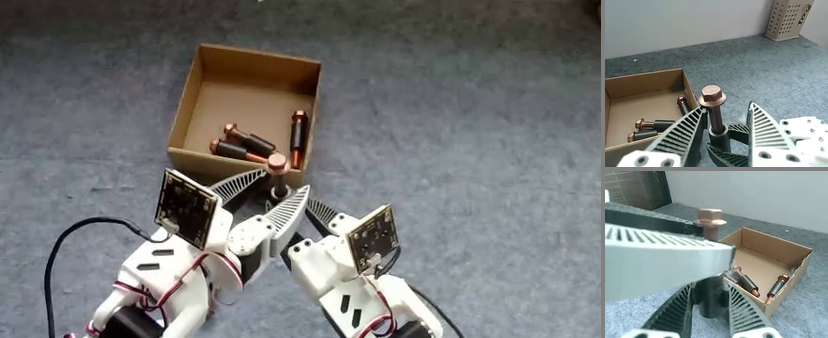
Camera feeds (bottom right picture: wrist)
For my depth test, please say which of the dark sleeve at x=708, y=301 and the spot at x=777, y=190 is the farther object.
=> The spot at x=777, y=190.
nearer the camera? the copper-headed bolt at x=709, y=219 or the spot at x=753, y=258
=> The copper-headed bolt at x=709, y=219.
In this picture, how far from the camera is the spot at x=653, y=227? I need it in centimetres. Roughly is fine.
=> 10 cm.
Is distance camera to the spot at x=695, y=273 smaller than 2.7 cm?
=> No.
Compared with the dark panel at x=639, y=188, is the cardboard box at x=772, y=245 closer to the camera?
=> Yes.
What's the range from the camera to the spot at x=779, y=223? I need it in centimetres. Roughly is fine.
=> 47 cm.
